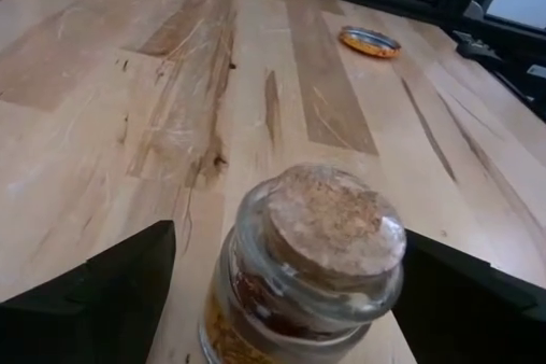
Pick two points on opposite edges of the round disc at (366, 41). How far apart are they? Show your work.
Real size ≈ 5.8 cm
Opposite edges: (340, 34), (399, 51)
Size in pixels = √((399 - 340)² + (51 - 34)²) = 61 px
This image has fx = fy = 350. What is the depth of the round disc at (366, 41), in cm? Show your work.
Depth = focal length × real size / size in pixels = 350 × 5.8 / 61 = 33.3 cm
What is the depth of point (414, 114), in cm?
25.7
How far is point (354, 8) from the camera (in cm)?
44.7
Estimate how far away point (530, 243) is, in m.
0.177
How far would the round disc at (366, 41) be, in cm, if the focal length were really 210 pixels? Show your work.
Depth = focal length × real size / size in pixels = 210 × 5.8 / 61 = 20.0 cm
